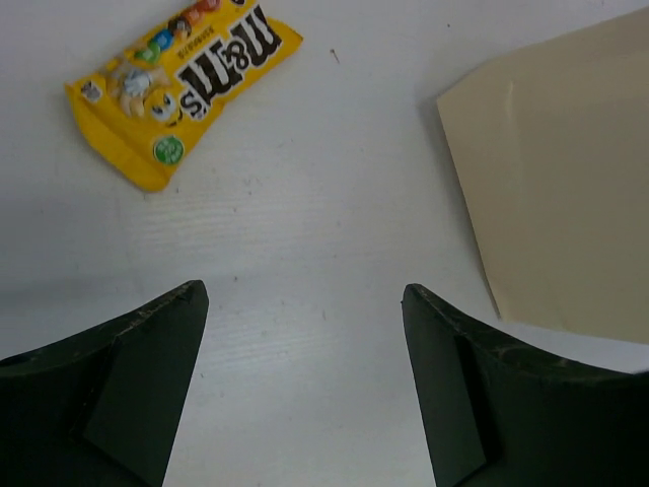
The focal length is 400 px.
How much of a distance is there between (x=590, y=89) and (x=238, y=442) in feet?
0.97

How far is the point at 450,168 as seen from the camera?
32.4cm

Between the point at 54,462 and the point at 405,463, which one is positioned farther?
the point at 405,463

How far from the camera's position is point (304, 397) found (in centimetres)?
27.2

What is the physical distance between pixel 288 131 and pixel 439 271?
165mm

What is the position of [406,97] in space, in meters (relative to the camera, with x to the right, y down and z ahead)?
(0.068, -0.113, 0.301)

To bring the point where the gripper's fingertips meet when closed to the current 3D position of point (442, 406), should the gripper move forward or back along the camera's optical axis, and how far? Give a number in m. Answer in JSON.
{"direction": "back", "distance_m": 0.047}

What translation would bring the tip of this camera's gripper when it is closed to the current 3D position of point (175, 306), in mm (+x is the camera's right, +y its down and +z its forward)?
(-38, 2, -27)

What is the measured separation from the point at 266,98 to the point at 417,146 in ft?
0.41

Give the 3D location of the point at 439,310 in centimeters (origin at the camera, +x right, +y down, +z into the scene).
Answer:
(3.4, 1.8, 11.1)

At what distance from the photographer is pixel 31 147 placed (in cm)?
19.6

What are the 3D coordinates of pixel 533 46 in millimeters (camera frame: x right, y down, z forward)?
(144, -133, 261)

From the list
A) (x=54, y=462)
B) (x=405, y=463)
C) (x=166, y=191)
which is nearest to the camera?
(x=54, y=462)

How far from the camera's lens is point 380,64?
29.0cm

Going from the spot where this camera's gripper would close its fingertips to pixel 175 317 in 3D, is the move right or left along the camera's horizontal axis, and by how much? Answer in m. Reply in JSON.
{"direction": "left", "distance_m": 0.038}

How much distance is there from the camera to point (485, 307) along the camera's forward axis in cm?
35.2

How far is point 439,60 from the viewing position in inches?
12.41

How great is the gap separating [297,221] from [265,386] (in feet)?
0.36

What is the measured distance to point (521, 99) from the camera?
247mm

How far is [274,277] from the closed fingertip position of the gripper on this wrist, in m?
0.11

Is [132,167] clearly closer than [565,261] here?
Yes

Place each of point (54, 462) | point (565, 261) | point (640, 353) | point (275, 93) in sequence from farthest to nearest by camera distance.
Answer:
point (640, 353) → point (565, 261) → point (275, 93) → point (54, 462)

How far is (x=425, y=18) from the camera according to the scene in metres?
0.31

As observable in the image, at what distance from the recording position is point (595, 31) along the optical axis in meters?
0.23

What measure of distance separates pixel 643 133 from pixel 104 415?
269mm

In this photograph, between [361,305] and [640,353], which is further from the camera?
[640,353]

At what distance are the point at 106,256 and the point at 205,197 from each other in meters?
0.06
